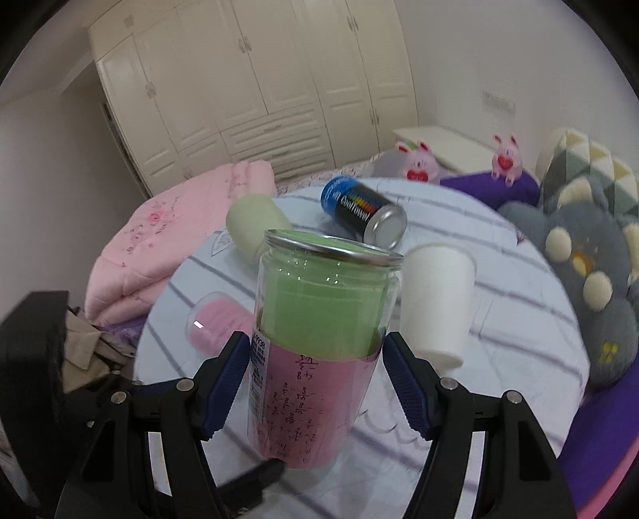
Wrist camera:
The distance between the camera and the surface at column 262, row 76 comes out to 129 centimetres.
Relative to the camera, the white paper cup at pixel column 435, row 300 sits at a depth of 16 centimetres.
Comparing how far the surface at column 336, row 408 and the surface at column 471, row 264 are from the camera, the nearer is the surface at column 336, row 408.
Of the surface at column 403, row 287 and the surface at column 315, row 327, the one with the larger depth is the surface at column 403, row 287.
The scene depth at the surface at column 268, row 310 is 10 centimetres.
Along the camera's viewing axis, the surface at column 459, row 443 is 5 centimetres out.
